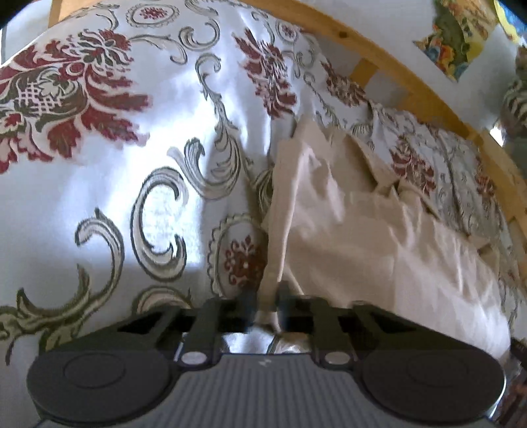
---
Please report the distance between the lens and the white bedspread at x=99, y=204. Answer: The estimated depth of the white bedspread at x=99, y=204 from the camera is 10.1 cm.
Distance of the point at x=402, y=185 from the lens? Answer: The z-distance from the camera to the point at x=402, y=185 is 32.4 cm.
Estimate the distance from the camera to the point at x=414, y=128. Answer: The camera is separated from the point at x=414, y=128 by 55.1 cm.
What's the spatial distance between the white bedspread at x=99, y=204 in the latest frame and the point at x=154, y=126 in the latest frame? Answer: The white bedspread at x=99, y=204 in the latest frame and the point at x=154, y=126 in the latest frame sit about 7.7 cm from each other.
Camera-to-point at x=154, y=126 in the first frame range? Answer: The distance between the lens and the point at x=154, y=126 in the first frame is 14.9 cm.
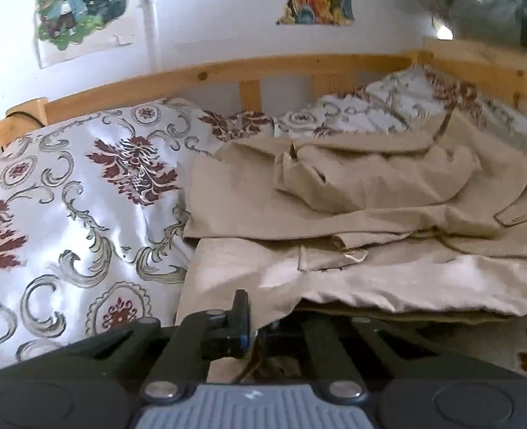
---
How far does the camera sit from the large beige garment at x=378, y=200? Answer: From the viewpoint of this photo, the large beige garment at x=378, y=200 is 37.4 cm away.
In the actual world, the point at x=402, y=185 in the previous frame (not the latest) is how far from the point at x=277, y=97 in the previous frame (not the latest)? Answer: The straight-line distance between the point at x=402, y=185 in the previous frame (not the latest) and the point at x=277, y=97 in the previous frame (not the latest) is 23.5 cm.
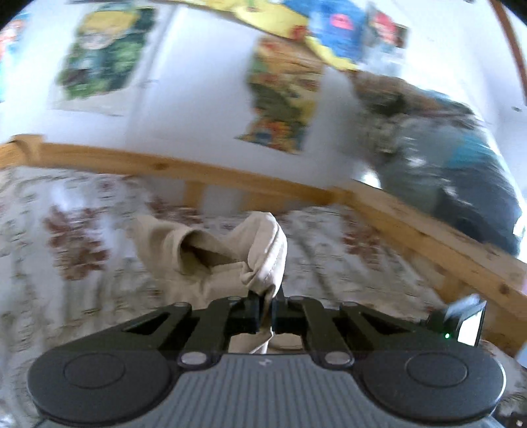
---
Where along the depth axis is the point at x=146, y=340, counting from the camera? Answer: The camera depth at the point at x=146, y=340 is 6.4 cm.
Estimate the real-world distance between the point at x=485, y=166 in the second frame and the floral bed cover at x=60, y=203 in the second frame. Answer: The Euclidean distance from the point at x=485, y=166 in the second frame to the floral bed cover at x=60, y=203 in the second frame measures 64.4 cm.
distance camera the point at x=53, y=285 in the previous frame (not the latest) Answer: The camera sees the point at x=53, y=285 in the previous frame (not the latest) at a depth of 24.3 cm.
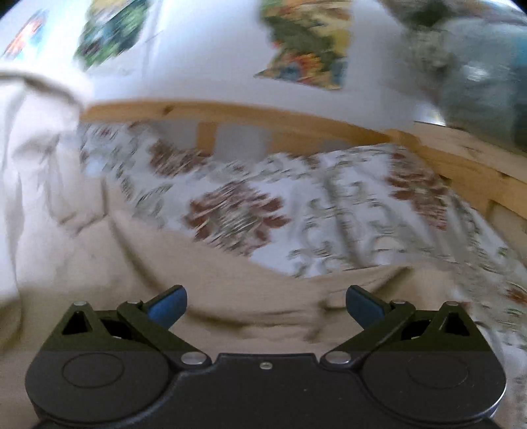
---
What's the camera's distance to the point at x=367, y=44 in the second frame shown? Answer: The range from the camera to the point at x=367, y=44 in the second frame shown is 79.4 cm.
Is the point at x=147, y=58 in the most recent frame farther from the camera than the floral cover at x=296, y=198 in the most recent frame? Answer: Yep
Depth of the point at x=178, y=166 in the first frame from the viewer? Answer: The point at x=178, y=166 in the first frame sits 16.3 cm from the camera.
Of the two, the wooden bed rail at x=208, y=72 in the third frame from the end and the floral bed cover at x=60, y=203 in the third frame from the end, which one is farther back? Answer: For the wooden bed rail at x=208, y=72 in the third frame from the end versus the floral bed cover at x=60, y=203 in the third frame from the end, the deeper object is the wooden bed rail.
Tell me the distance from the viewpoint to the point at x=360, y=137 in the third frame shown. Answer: The camera is separated from the point at x=360, y=137 in the third frame shown by 75.4 cm.
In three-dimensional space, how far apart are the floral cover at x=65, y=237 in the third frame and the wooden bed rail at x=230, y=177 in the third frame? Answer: The distance of the floral cover at x=65, y=237 in the third frame from the wooden bed rail at x=230, y=177 in the third frame is about 47.2 cm.
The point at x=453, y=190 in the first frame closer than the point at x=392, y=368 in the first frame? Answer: Nope
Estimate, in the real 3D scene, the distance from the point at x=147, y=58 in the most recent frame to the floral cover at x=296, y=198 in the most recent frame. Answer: The estimated distance from the floral cover at x=296, y=198 in the most recent frame to the point at x=147, y=58 in the most recent frame is 58.6 cm.
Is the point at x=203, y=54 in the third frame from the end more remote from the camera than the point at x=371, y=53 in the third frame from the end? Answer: Nope
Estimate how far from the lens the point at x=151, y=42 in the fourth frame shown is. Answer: The distance from the camera to the point at x=151, y=42 in the fourth frame shown is 49.6 cm.
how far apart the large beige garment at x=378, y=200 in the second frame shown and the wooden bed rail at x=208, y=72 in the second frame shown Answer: The actual distance between the large beige garment at x=378, y=200 in the second frame shown and the wooden bed rail at x=208, y=72 in the second frame shown is close to 50.1 cm.
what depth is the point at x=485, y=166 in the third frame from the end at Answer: The distance between the lens and the point at x=485, y=166 in the third frame from the end is 42.9 cm.
